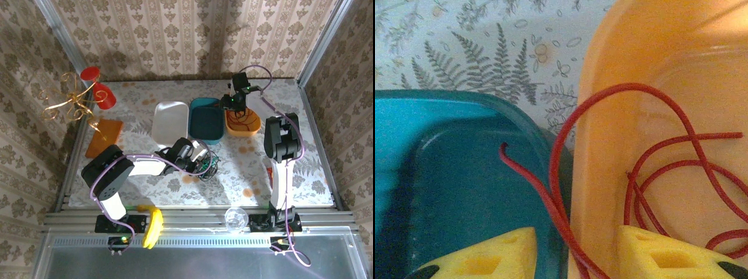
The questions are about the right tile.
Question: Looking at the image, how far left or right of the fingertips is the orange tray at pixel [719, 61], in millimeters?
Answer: 79 millimeters right.

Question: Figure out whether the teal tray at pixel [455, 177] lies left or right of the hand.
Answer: Left.

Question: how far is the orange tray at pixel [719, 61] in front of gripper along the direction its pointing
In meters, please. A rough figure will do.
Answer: 0.07 meters.

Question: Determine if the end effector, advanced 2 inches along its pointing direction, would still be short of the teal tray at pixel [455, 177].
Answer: Yep.

